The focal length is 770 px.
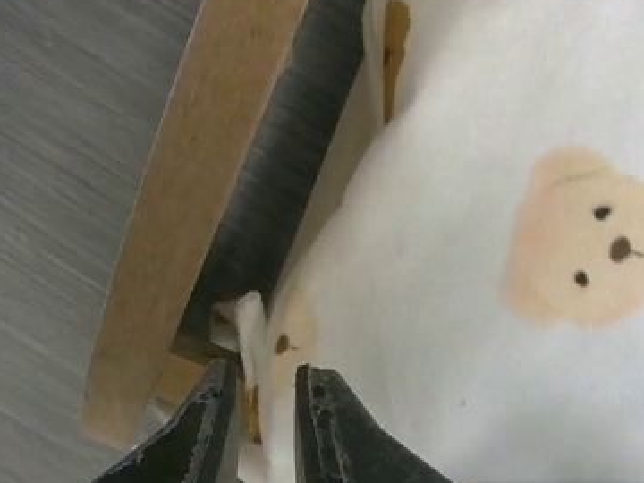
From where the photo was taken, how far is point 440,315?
17.3 centimetres

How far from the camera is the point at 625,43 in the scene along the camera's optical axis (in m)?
0.171

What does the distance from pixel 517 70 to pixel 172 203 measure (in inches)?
3.20

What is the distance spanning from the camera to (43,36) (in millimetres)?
339

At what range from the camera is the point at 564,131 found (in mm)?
169

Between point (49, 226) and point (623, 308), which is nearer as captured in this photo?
point (623, 308)

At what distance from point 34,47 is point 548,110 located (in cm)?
24.8

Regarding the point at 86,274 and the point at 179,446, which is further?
the point at 86,274

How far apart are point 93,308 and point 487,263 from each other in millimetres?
213

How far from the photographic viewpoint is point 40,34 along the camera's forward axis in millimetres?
339

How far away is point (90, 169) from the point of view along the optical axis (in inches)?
13.28

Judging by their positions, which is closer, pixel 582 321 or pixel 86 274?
pixel 582 321

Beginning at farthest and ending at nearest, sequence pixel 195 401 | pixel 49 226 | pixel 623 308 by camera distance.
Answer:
pixel 49 226 > pixel 623 308 > pixel 195 401

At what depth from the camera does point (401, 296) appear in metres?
0.175

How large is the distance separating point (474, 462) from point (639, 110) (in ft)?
0.285

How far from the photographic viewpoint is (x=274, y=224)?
351 mm

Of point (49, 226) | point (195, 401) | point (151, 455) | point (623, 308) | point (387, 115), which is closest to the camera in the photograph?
point (151, 455)

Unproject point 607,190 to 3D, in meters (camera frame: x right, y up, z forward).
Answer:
(0.060, 0.011, 0.167)

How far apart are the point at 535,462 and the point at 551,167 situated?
70 mm

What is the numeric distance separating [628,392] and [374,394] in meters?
0.058

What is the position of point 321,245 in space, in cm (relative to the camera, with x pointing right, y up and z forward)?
(0.0, -0.1, 19.2)

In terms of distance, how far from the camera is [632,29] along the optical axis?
0.171m

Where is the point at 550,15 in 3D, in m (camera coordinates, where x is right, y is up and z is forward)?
(0.049, 0.049, 0.173)
